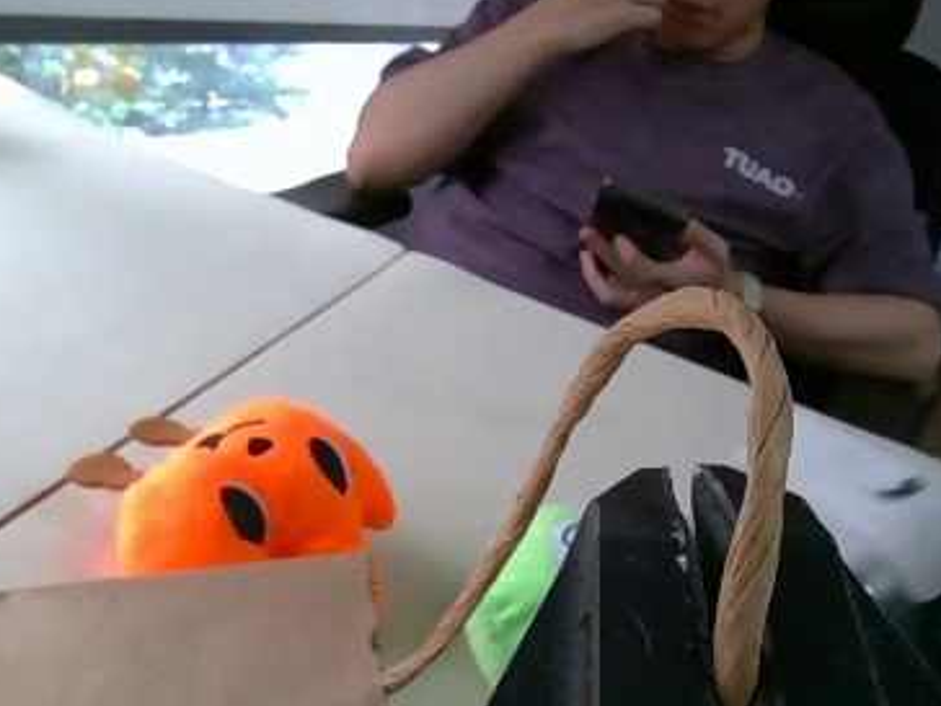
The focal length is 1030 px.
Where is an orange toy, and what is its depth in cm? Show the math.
Position in the image: (257, 484)
Edges: (124, 495), (381, 468)
Size in pixels = √((381 − 124)² + (495 − 468)²) = 258 px
True size ≈ 8.3 cm
Distance = focal length × true size / size in pixels = 1030 × 8.3 / 258 = 33.1 cm
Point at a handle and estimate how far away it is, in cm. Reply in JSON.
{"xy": [763, 477], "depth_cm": 7.3}
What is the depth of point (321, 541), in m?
0.321
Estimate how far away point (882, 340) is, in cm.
96.2
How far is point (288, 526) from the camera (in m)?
0.317
